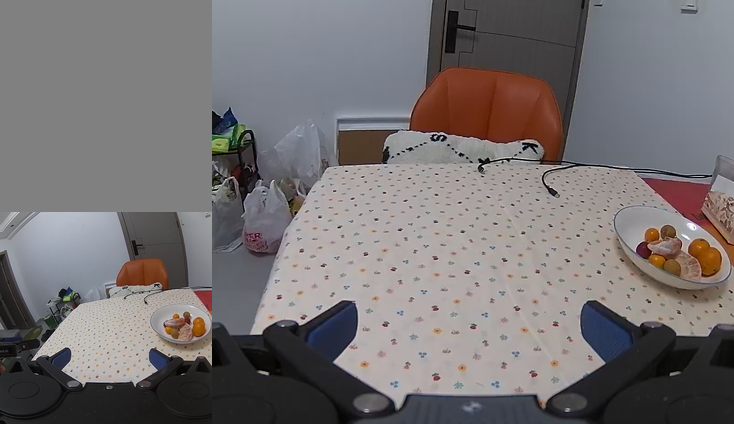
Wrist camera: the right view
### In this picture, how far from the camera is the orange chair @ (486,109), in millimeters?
roughly 1077 millimeters

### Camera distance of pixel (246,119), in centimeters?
roughly 158.1 centimeters

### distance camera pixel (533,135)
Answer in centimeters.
roughly 102.8 centimeters

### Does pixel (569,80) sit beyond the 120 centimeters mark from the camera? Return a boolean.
true

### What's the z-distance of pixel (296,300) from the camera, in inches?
roughly 12.9 inches

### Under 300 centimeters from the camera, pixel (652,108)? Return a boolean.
true

